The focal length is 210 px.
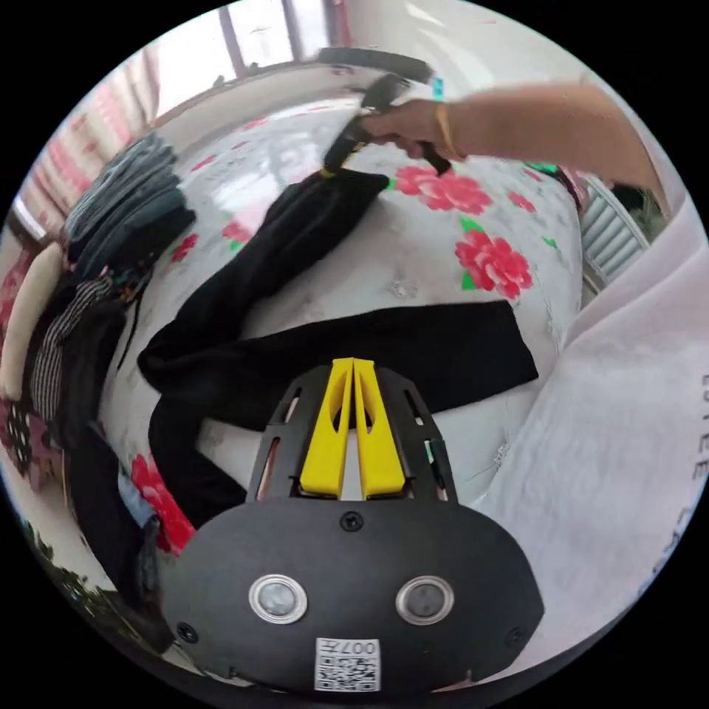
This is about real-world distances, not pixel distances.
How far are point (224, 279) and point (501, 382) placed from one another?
0.356 m

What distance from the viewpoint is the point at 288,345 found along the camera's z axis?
0.230 meters

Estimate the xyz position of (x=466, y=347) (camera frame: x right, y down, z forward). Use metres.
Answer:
(0.128, -0.014, 0.223)

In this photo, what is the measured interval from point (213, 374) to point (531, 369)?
0.390 metres

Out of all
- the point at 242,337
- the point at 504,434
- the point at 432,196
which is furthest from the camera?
the point at 432,196

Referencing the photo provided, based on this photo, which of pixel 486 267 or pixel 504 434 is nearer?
pixel 504 434

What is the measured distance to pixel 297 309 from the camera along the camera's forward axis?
25.2 centimetres

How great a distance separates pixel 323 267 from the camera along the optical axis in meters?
0.266

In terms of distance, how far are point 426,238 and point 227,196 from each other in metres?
0.481

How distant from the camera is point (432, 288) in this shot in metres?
0.249

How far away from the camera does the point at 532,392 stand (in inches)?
7.87

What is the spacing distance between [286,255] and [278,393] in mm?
170

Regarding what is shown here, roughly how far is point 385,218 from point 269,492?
359mm

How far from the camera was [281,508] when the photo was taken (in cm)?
4.7

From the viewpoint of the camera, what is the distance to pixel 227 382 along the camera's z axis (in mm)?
217

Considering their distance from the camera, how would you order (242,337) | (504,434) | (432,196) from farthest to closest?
1. (432,196)
2. (242,337)
3. (504,434)

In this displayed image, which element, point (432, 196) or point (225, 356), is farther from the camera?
point (432, 196)

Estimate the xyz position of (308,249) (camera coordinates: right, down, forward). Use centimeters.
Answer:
(-6.3, -14.5, 25.0)

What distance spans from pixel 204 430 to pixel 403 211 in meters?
0.437

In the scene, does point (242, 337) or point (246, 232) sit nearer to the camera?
point (242, 337)

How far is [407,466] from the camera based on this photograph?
0.065 meters

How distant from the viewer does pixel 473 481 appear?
18.1cm

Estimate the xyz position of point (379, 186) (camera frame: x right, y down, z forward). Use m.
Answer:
(0.040, -0.291, 0.278)
